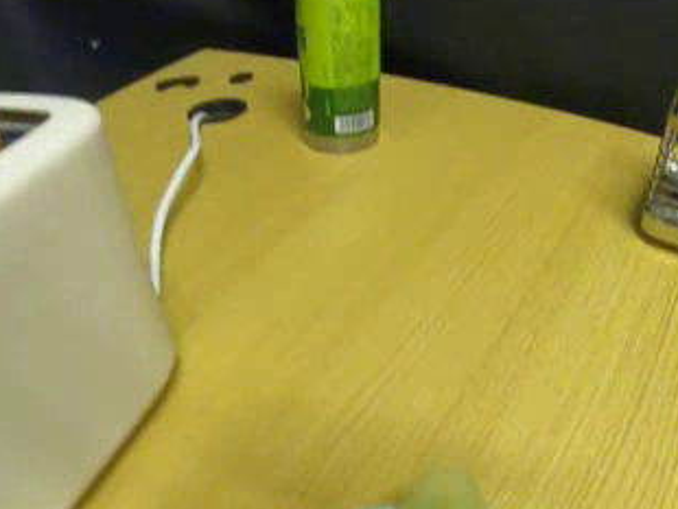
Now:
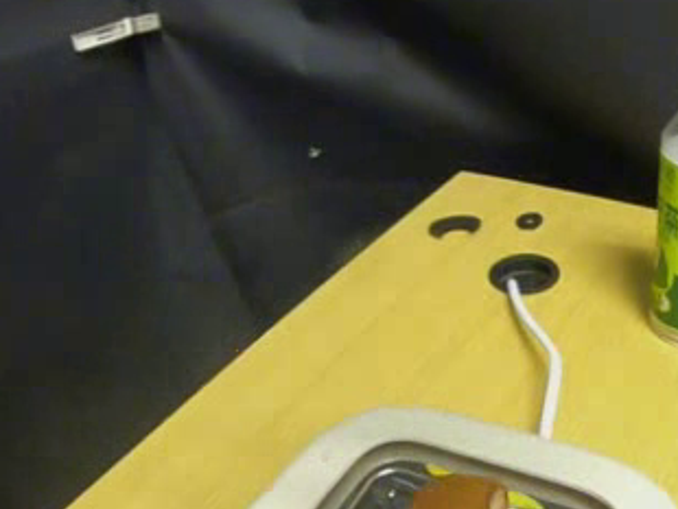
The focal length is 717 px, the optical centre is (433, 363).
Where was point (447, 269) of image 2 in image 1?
[152, 111]
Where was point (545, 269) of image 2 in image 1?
[236, 108]
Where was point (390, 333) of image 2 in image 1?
hidden
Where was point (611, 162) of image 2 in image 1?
hidden
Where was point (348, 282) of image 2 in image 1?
hidden
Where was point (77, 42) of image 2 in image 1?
out of view
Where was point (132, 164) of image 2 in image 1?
out of view
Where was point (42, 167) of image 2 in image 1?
out of view
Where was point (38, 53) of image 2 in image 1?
out of view
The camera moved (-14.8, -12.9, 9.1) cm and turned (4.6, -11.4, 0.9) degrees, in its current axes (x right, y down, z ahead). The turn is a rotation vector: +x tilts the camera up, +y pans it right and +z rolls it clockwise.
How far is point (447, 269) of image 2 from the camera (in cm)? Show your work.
Same point in image 1: (152, 111)
Lens distortion: too large to triangulate
Depth ~ 58.4 cm
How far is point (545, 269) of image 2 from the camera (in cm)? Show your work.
Same point in image 1: (236, 108)
Lens distortion: too large to triangulate
Depth ~ 56.2 cm
